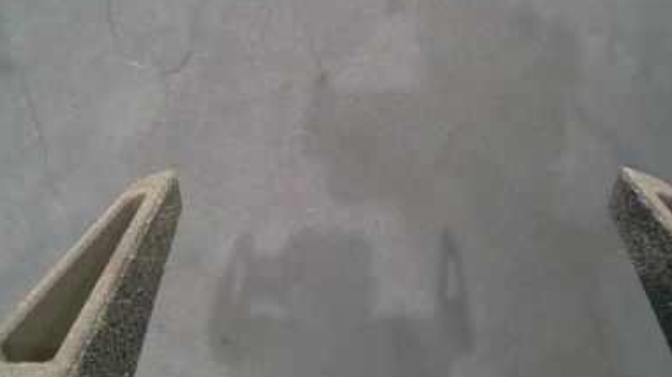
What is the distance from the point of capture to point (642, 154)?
29.8cm

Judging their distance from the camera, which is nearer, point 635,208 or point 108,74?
point 635,208

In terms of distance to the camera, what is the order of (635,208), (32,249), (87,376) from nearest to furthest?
(87,376)
(635,208)
(32,249)

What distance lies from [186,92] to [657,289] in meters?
0.239

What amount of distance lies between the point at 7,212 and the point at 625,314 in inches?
12.48

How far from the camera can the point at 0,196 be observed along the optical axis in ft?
0.932

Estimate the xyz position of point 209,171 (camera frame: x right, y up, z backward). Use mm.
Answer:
(-63, 8, -288)

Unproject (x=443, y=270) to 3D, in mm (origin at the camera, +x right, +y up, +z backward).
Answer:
(55, -42, -290)

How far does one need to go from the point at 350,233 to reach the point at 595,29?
167 mm

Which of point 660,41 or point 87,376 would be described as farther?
point 660,41

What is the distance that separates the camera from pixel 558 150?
0.296 m

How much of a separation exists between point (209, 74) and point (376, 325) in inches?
5.97

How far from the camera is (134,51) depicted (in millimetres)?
291

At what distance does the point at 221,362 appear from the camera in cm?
28.2

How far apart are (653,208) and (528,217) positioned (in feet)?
0.628

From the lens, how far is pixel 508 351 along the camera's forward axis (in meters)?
0.288

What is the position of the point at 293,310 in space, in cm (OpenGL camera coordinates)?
(-2.1, -6.2, -28.5)

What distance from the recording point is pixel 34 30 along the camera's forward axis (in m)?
0.289

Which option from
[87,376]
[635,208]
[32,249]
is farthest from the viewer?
[32,249]

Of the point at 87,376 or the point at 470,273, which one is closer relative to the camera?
the point at 87,376

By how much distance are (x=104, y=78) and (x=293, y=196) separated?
0.364 ft

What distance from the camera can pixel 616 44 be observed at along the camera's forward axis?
30.1 cm

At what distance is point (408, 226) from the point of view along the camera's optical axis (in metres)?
0.290
